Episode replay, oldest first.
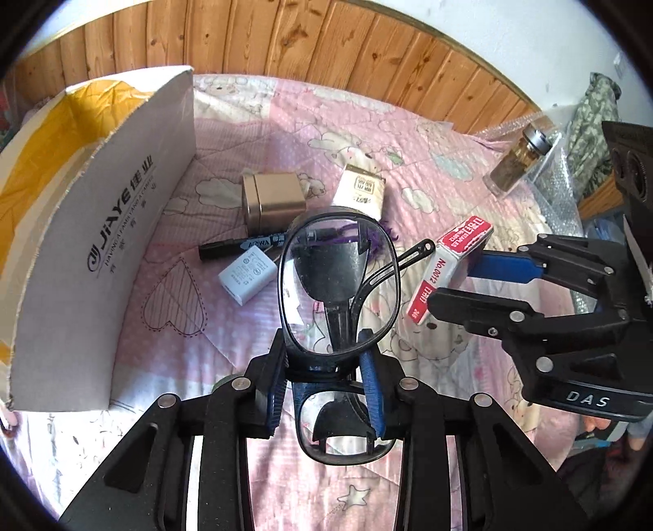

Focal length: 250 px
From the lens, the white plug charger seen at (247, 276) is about 19.8 centimetres away.
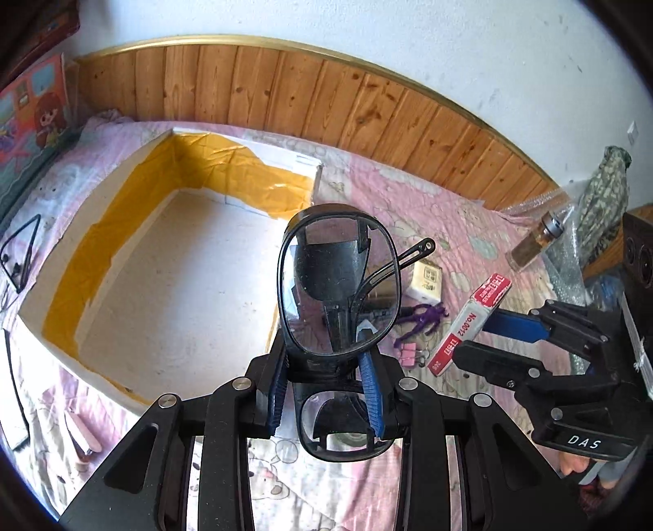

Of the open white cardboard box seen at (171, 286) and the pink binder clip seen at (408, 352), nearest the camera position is the open white cardboard box.
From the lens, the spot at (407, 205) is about 50.9 centimetres away.
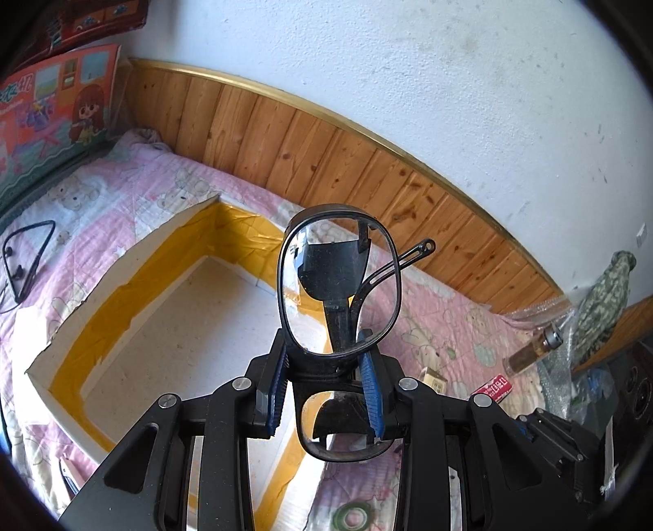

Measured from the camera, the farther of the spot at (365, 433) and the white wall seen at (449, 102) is the white wall seen at (449, 102).
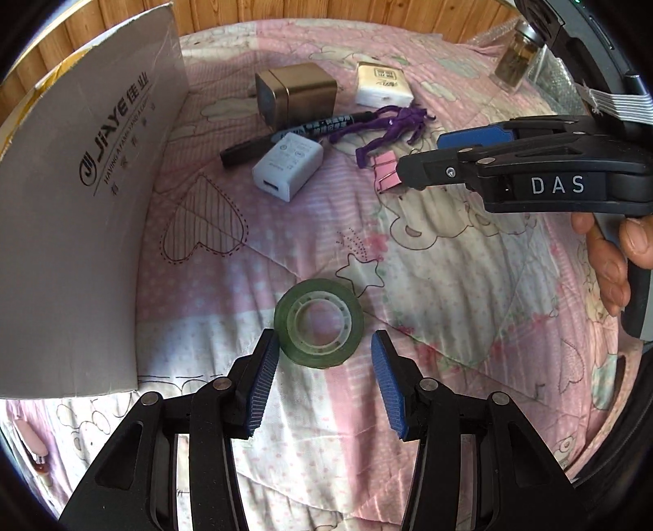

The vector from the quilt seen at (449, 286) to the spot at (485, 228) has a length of 7.0 centimetres.
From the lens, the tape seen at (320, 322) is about 13.7 centimetres away.
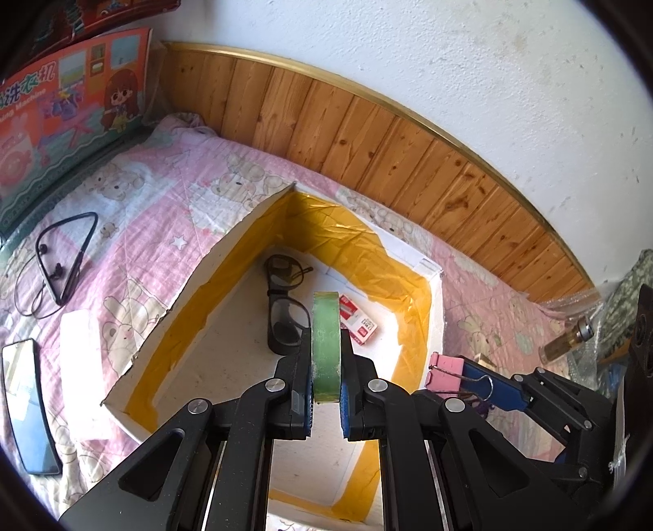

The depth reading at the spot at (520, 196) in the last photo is 44.7 centimetres.
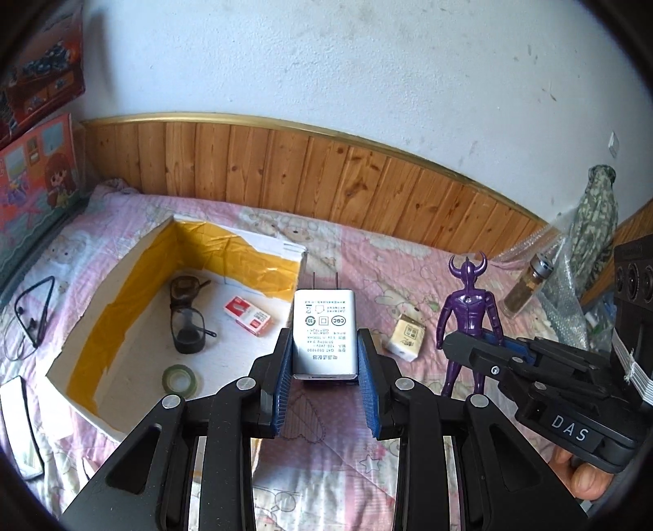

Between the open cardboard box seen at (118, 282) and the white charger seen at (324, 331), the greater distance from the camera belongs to the open cardboard box.
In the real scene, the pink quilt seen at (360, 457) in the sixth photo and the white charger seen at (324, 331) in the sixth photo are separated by 25.8 centimetres, point to point.
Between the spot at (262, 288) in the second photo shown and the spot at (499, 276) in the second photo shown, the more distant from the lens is the spot at (262, 288) in the second photo shown.
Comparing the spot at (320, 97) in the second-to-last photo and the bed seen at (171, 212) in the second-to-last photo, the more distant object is the spot at (320, 97) in the second-to-last photo.
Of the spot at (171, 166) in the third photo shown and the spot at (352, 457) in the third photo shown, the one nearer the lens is the spot at (352, 457) in the third photo shown.
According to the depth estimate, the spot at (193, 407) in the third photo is 6.8 centimetres from the camera.
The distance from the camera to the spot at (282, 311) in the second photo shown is 10.1 centimetres.
